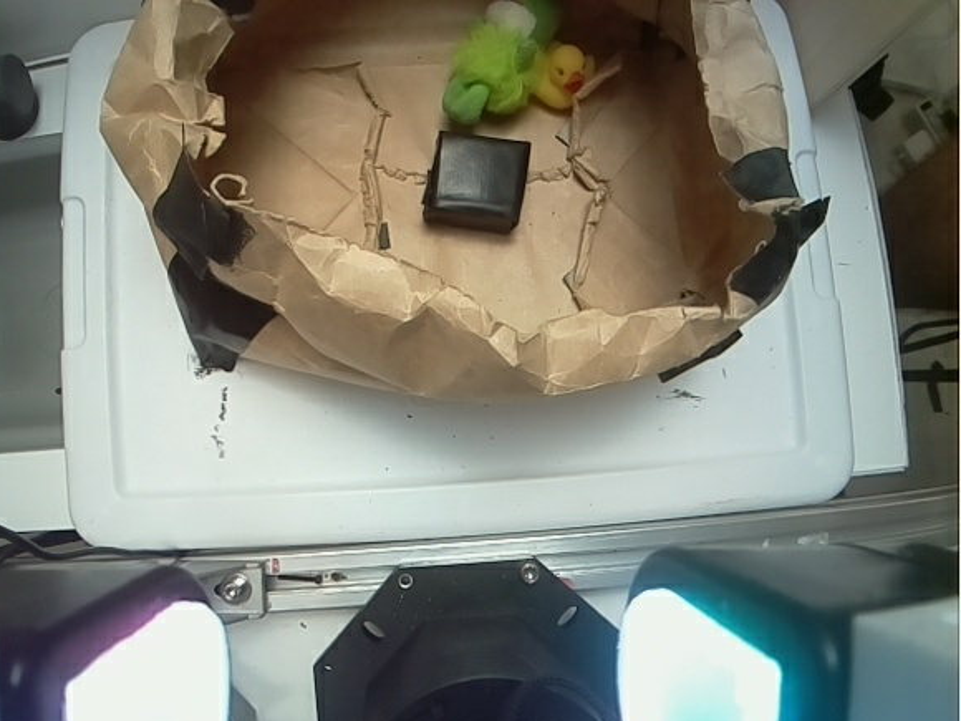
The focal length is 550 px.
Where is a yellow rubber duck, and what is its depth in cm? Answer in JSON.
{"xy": [569, 67], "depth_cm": 28.2}
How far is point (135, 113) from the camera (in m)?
0.192
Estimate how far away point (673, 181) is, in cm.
28.6
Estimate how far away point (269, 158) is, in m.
0.301
